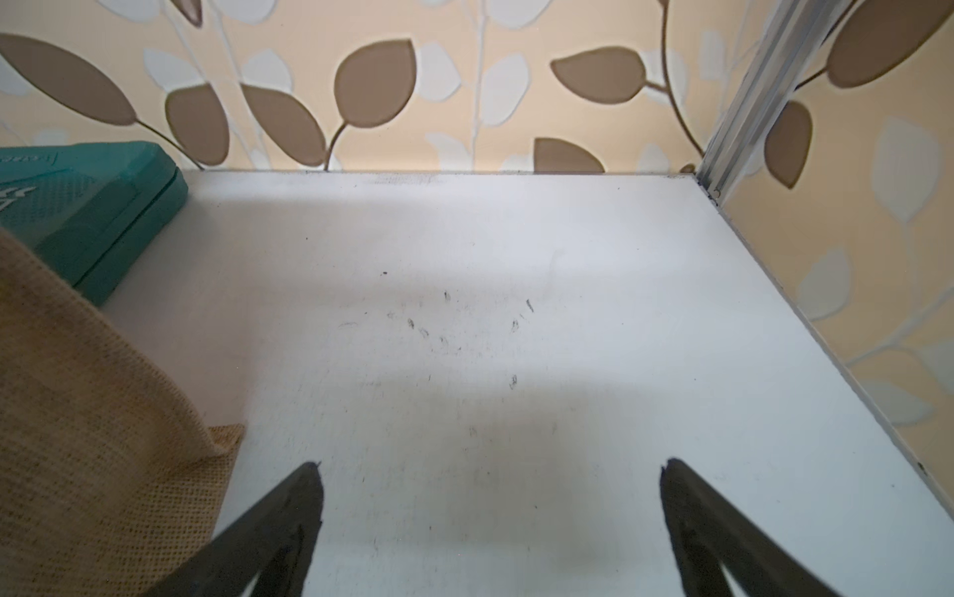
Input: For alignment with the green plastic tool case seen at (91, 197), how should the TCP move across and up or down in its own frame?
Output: You'd move 32.2 cm left and 3.1 cm up.
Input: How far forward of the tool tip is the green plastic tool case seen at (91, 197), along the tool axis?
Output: Still 20.9 cm.
